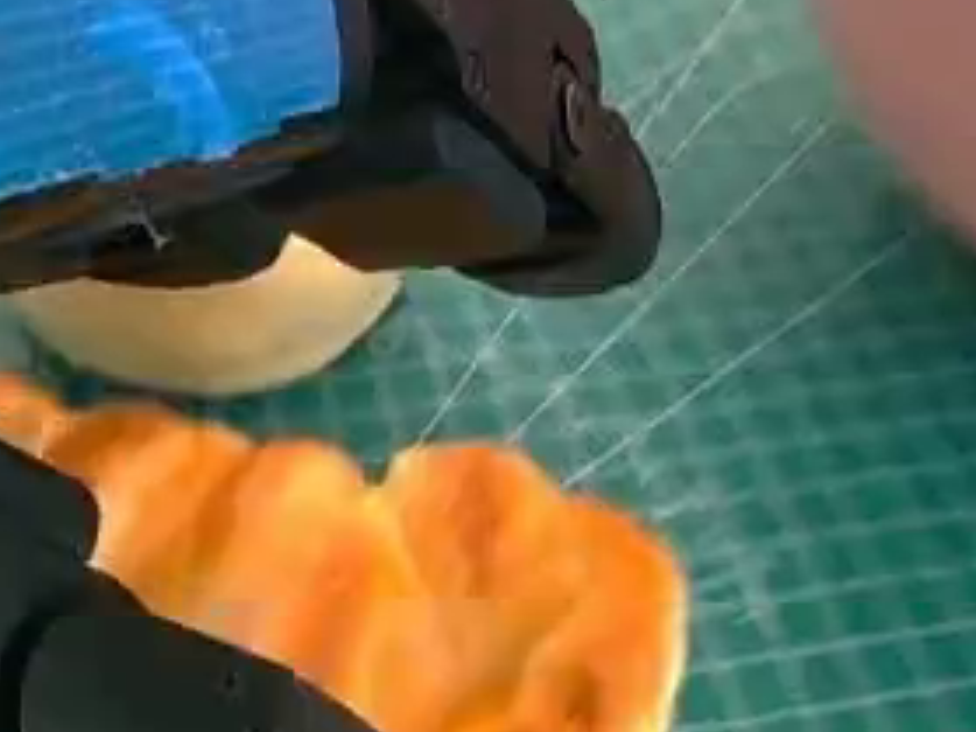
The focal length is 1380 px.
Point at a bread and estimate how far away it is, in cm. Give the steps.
Location: (264, 330)
Endpoints: (61, 356), (398, 291)
Span in the image = √((398 − 61)² + (356 − 291)²) = 343 px
Physical span ≈ 6.0 cm
Depth = focal length × physical span / span in the image = 1380 × 6.0 / 343 = 24.1 cm
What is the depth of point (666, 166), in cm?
27.1
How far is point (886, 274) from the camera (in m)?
0.250
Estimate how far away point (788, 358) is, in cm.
23.8
